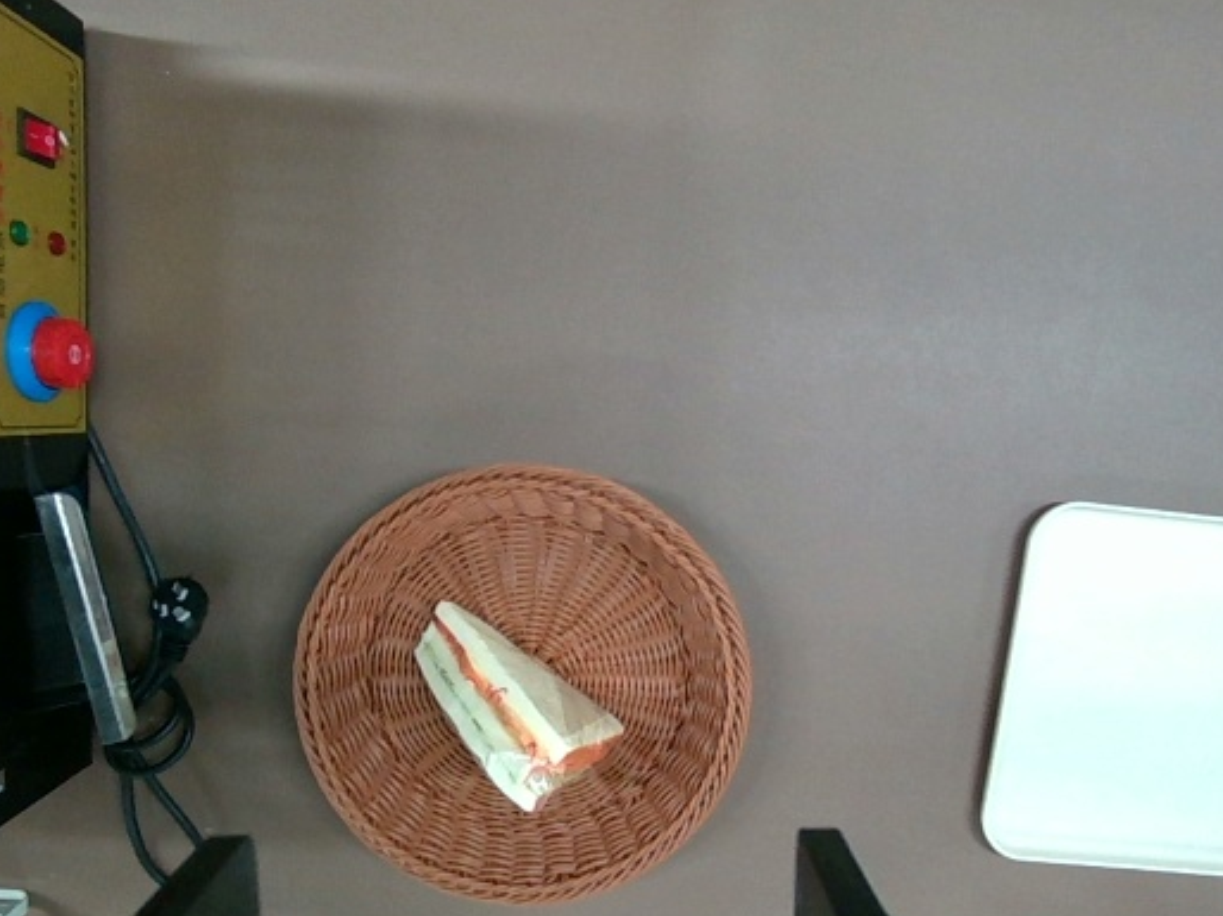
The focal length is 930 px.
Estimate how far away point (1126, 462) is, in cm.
64.0
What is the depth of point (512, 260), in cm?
60.8
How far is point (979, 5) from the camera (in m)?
0.595
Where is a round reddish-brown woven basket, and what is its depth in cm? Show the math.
Position in the image: (596, 584)
Opposite edges: (296, 685), (750, 685)
Apparent span = 750 - 296 = 454 px
Actual span ~ 28.9 cm
Depth = focal length * actual span / apparent span = 930 * 28.9 / 454 = 59.2 cm
